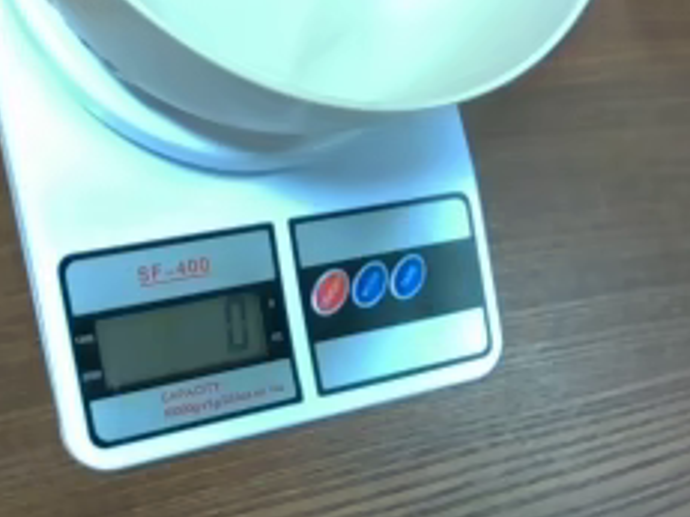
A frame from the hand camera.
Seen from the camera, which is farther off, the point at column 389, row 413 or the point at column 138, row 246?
The point at column 389, row 413.
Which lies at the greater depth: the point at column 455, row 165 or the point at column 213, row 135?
The point at column 455, row 165.
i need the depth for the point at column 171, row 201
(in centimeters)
28.2 cm.
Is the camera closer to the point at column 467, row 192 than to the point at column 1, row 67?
No.
